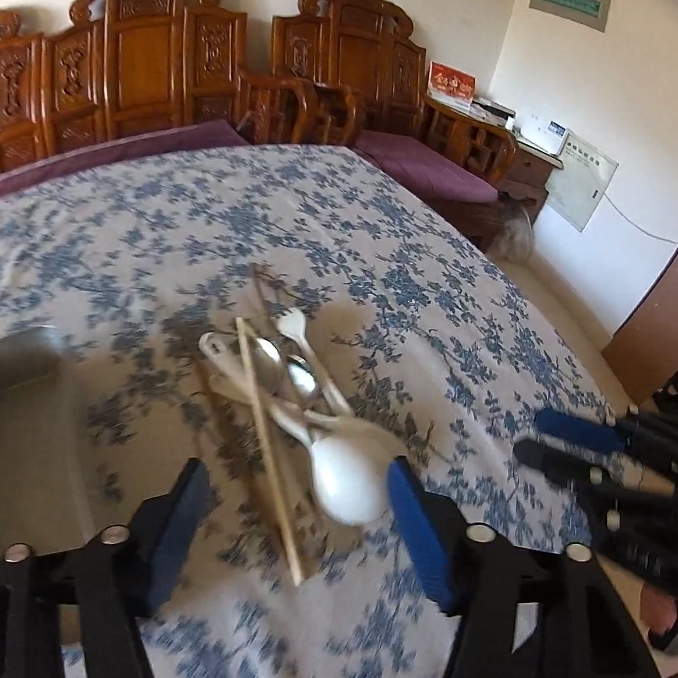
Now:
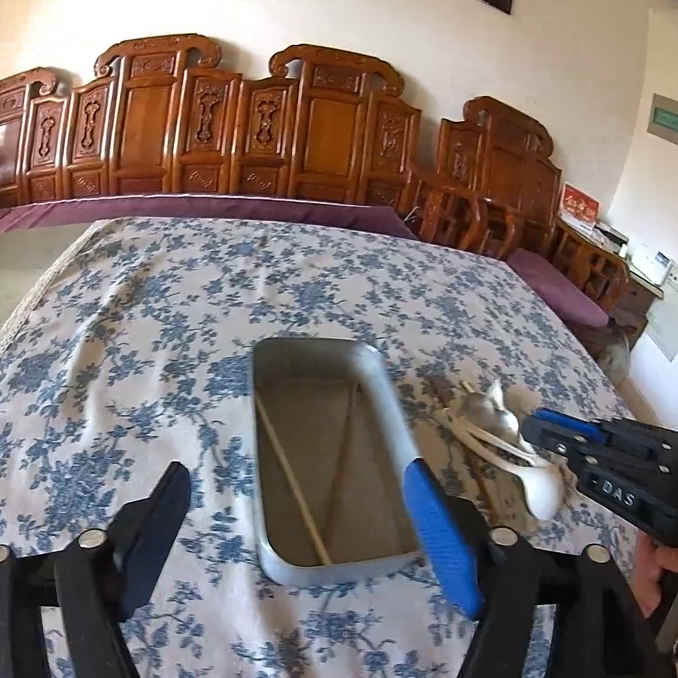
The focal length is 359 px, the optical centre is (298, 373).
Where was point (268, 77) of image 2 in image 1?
[70, 26]
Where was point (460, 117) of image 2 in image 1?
[295, 12]
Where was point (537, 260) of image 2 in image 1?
[406, 142]
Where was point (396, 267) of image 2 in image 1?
[181, 187]
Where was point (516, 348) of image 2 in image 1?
[342, 246]
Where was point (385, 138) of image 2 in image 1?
[207, 51]
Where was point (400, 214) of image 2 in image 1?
[233, 124]
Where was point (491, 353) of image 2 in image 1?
[296, 263]
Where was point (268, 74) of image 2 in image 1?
[70, 23]
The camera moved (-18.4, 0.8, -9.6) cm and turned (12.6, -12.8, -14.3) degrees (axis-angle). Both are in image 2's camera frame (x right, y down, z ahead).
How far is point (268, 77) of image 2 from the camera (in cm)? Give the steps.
In image 1: (70, 26)
Lens distortion: too large to triangulate
Depth by eye ≈ 99.5 cm
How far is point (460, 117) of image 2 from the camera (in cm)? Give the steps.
In image 1: (295, 12)
Lens distortion: too large to triangulate
Depth by eye ≈ 112.4 cm
